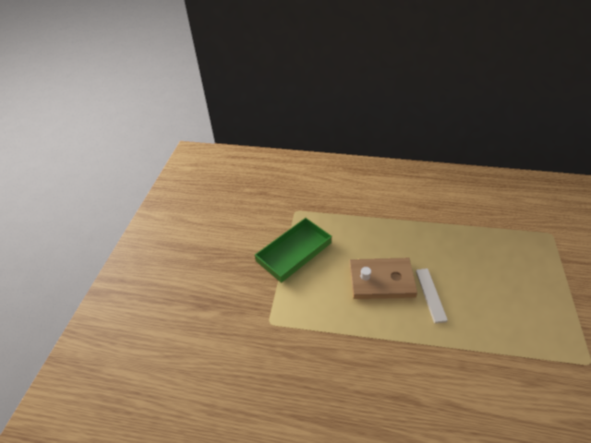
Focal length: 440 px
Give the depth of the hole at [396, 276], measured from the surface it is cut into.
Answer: Approx. 0.2 inches
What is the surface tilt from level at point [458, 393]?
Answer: Approx. 0 degrees
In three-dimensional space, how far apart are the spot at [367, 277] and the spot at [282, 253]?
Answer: Approx. 6.0 inches
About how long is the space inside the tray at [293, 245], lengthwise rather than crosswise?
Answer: Approx. 4.6 inches
